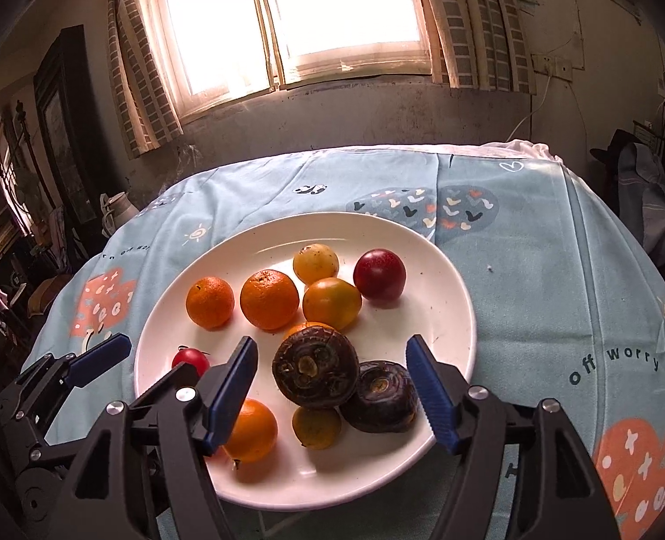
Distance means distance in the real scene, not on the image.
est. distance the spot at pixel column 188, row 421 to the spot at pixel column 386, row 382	10.2 centimetres
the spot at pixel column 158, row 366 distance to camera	17.2 centimetres
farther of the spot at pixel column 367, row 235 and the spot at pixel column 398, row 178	The spot at pixel column 398, row 178
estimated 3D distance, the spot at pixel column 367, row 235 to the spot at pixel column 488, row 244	11.3 centimetres
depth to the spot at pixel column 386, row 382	13.4 centimetres
